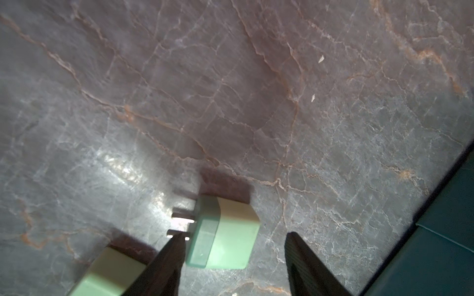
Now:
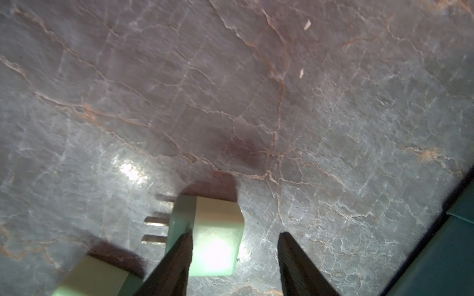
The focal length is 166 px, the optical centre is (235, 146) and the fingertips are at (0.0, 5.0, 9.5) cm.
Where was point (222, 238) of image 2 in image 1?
[241, 235]
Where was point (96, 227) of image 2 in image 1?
[119, 220]
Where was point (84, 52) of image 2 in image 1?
[132, 60]
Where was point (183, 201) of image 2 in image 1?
[206, 200]
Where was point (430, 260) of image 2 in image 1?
[402, 263]
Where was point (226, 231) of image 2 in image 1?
[246, 229]
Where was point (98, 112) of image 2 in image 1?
[137, 113]
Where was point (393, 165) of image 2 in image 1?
[378, 181]
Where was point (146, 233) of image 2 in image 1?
[165, 228]
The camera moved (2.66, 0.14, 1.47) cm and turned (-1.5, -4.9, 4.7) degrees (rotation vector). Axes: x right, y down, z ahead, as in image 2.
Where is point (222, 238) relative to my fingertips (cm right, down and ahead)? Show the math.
Same point in image 1: (241, 235)
Lens distortion: small
Without the rotation = (241, 235) rotated by (1.5, 4.9, -4.7) degrees = (262, 229)
Shift in x = 262 - 222 = 40 px
Pixels from centre = 262 - 235 = 27 px
Depth = (focal length * move right - pixels from centre * move ahead) / shift = (166 * 2.66 - 27 * 1.47) / 40 = (441.56 - 39.69) / 40 = 401.87 / 40 = 10.0 cm
Right of the camera: about -0.7 cm
Down from the camera: about 5.2 cm
From the fingertips = (right, down, depth) - fingertips = (-0.7, 5.2, 10.0) - (0.0, 5.0, 9.5) = (-0.7, 0.2, 0.5) cm
Is that point where the fingertips would close? yes
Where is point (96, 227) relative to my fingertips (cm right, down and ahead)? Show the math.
Same point in image 1: (119, 220)
Lens distortion: small
Without the rotation = (119, 220) rotated by (1.5, 4.9, -4.7) degrees = (146, 219)
Shift in x = 146 - 96 = 50 px
Pixels from centre = 146 - 235 = -89 px
Depth = (focal length * move right - pixels from centre * move ahead) / shift = (166 * 2.66 - (-89) * 1.47) / 50 = (441.56 - (-130.83)) / 50 = 572.39 / 50 = 11.4 cm
Right of the camera: about -9.6 cm
Down from the camera: about 5.3 cm
From the fingertips = (right, down, depth) - fingertips = (-9.6, 5.3, 11.4) - (0.0, 5.0, 9.5) = (-9.6, 0.3, 1.9) cm
Is that point where the fingertips would close? no
